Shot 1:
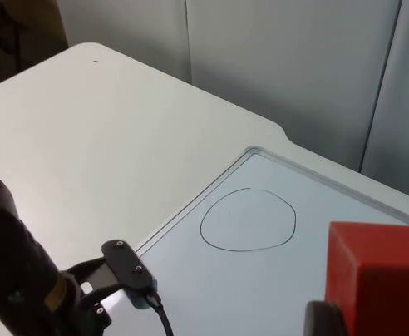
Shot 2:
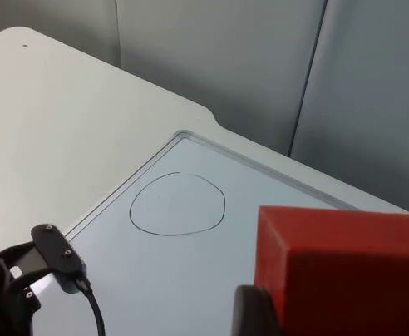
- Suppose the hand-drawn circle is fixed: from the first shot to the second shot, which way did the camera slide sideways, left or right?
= right
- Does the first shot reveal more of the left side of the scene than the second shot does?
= yes
